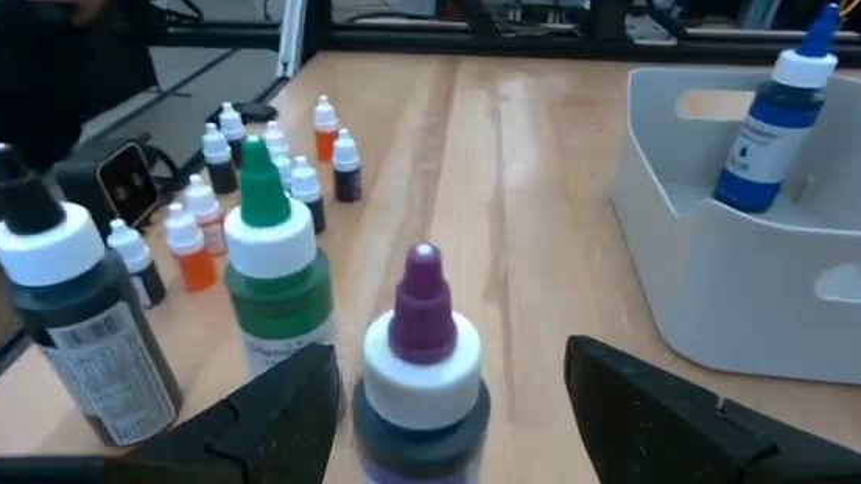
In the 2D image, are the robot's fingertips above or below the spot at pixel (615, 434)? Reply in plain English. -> The robot's fingertips appear above the spot at pixel (615, 434) in the 2D image.
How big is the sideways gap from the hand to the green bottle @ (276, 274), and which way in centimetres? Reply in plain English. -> Measured left/right from the fingertips, the green bottle @ (276, 274) sits 5.0 centimetres to the left.
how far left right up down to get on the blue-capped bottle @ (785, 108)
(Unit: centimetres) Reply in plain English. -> To line the gripper up with the blue-capped bottle @ (785, 108), it should move 21.1 centimetres to the right and 4.1 centimetres up.
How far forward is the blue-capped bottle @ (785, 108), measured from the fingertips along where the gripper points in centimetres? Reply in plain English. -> For the fingertips to be even with the blue-capped bottle @ (785, 108), the arm must advance 21.2 centimetres.
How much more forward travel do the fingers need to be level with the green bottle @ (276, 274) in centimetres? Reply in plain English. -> Looking down the gripper's axis, the fingertips are behind the green bottle @ (276, 274) by 4.8 centimetres.
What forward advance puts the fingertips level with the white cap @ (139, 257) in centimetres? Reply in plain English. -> The remaining forward travel before the fingers are even with the white cap @ (139, 257) is 14.0 centimetres.
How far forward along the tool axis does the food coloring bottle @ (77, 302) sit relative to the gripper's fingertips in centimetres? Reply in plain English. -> Measured along the approach axis, the fingertips are short of the food coloring bottle @ (77, 302) by 4.8 centimetres.
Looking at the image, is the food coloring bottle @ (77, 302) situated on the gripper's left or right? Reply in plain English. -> To line up with the food coloring bottle @ (77, 302), the gripper must shift left.
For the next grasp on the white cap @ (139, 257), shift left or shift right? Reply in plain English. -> To bring the tool in line with the white cap @ (139, 257), nudge it left.
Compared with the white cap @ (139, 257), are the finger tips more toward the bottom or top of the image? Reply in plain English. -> The finger tips are closer to the bottom edge than the white cap @ (139, 257).
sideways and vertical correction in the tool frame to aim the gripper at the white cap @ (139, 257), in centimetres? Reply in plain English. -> To line the gripper up with the white cap @ (139, 257) in its own frame, it should move 14.3 centimetres to the left and 2.7 centimetres down.
